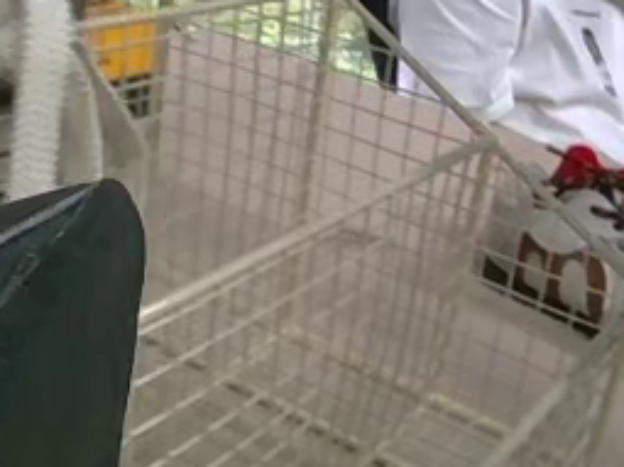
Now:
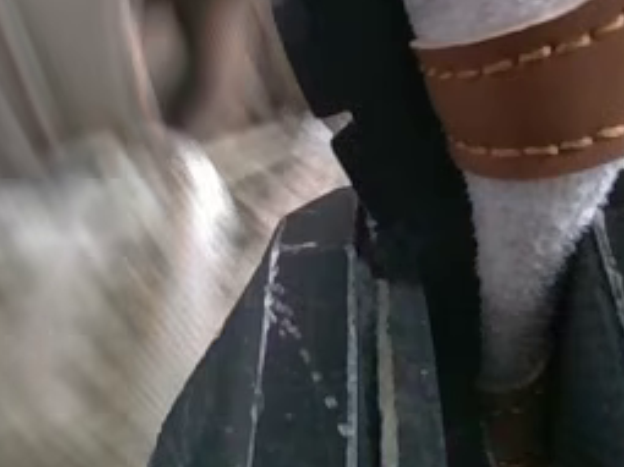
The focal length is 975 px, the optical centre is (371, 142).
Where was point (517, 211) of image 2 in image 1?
moved
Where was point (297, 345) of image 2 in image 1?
moved
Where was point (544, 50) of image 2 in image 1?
moved
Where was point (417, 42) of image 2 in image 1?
moved
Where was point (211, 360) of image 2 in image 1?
on the gripper
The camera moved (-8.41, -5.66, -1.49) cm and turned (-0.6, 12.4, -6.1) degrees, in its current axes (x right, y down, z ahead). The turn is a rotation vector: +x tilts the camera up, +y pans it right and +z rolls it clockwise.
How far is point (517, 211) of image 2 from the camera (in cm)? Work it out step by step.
Same point in image 1: it moved, so can't triangulate
Estimated depth ≈ 6.9 cm
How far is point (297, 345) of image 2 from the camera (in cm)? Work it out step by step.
Same point in image 1: it moved, so can't triangulate
Estimated depth ≈ 6.6 cm
